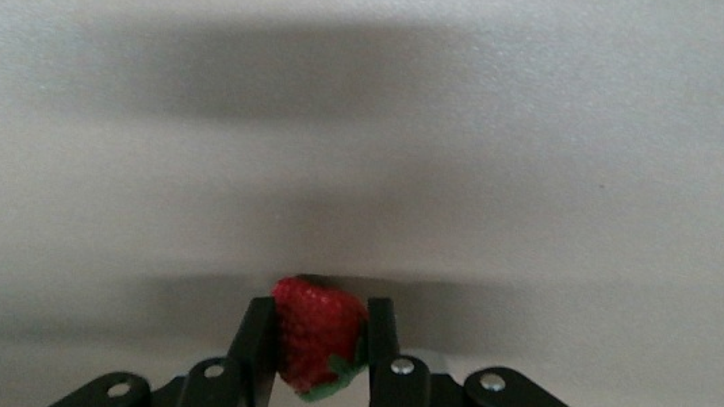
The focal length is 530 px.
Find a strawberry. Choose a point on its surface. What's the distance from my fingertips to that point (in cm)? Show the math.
Where the fingertips would meet: at (322, 331), depth ≈ 16.4 cm
Strawberry: at (321, 321), depth ≈ 14.4 cm
Ahead = object depth - fingertip depth = 14.4 - 16.4 = -2.0 cm
Right of the fingertips ≈ 0.1 cm
Down from the fingertips ≈ -1.0 cm
Straight-line distance = √(ahead² + right² + down²) = √((-2.0)² + 0.1² + (-1.0)²) = 2.2 cm
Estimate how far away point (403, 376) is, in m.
0.12
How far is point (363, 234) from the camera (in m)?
0.17
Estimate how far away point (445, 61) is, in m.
0.15
